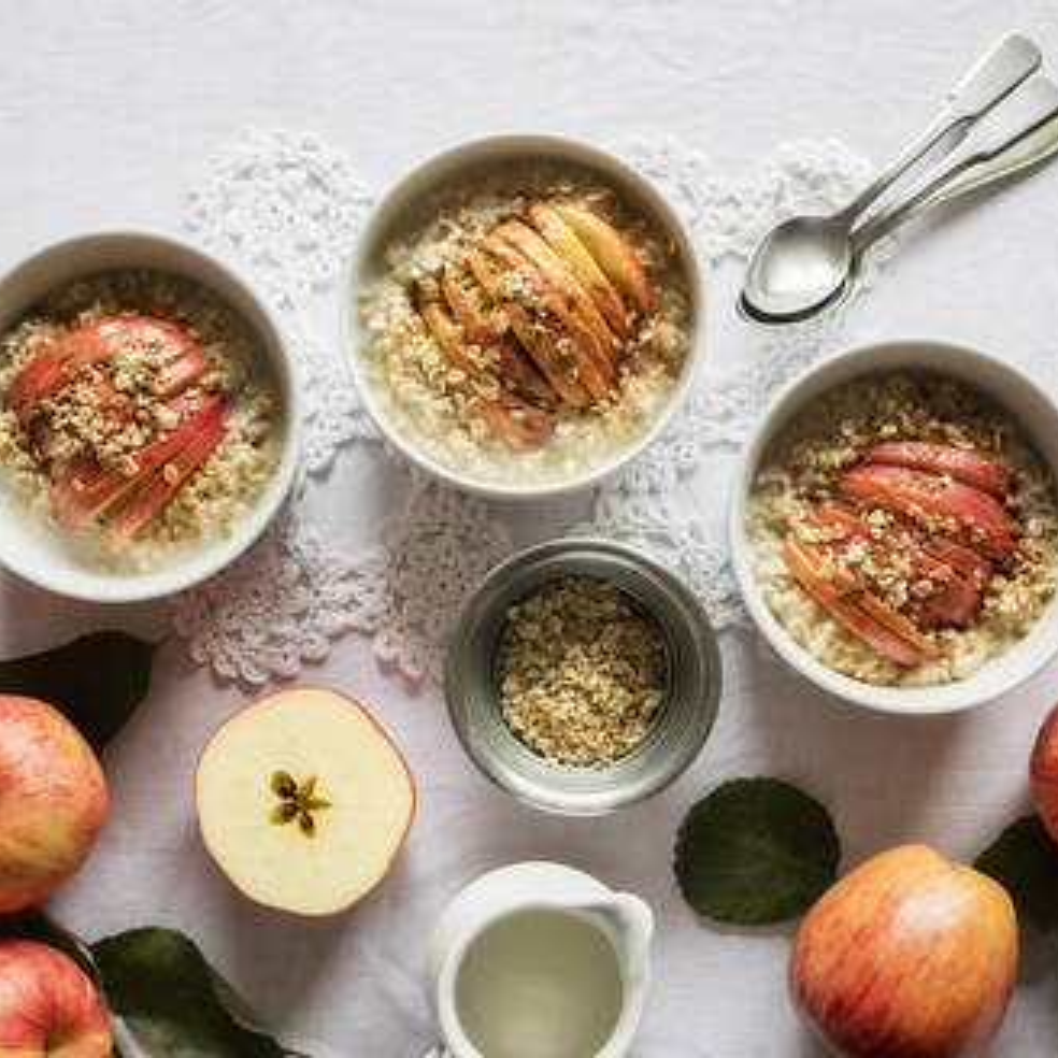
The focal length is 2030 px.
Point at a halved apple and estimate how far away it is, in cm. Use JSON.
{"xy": [304, 801], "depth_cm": 69.5}
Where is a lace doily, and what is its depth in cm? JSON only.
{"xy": [440, 524], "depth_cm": 73.0}
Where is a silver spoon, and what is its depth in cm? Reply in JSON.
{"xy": [827, 240], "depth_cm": 72.4}
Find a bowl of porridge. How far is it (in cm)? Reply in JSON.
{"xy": [917, 527], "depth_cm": 69.5}
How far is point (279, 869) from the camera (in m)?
0.700
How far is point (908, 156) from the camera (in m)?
0.724
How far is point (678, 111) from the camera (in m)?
0.741
